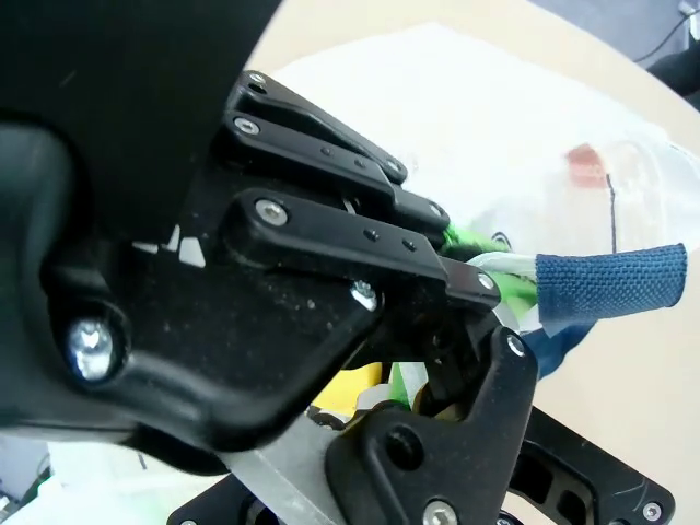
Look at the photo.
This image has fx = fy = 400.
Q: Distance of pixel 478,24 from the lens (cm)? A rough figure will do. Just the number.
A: 30
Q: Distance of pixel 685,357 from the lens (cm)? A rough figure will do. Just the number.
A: 27
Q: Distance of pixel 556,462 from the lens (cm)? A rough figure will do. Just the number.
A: 8
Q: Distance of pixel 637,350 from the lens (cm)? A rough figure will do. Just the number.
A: 28
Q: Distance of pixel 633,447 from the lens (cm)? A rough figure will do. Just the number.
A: 27
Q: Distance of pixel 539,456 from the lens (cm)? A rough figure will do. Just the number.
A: 8
